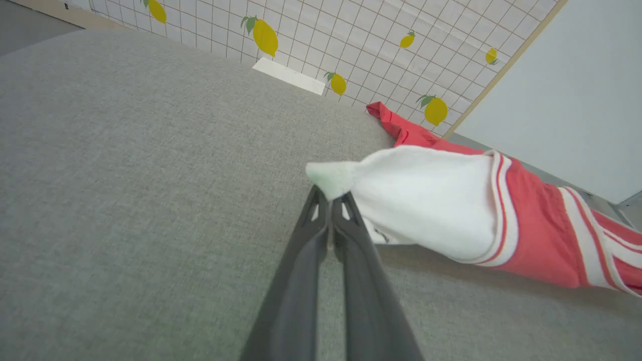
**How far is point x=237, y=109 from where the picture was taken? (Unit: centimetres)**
23.1

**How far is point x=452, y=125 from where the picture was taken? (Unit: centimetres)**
83.7

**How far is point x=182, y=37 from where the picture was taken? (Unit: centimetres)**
76.7

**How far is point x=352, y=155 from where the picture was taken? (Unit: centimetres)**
23.8

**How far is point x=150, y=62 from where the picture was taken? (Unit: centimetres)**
24.6

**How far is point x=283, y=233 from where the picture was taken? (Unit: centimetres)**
15.9

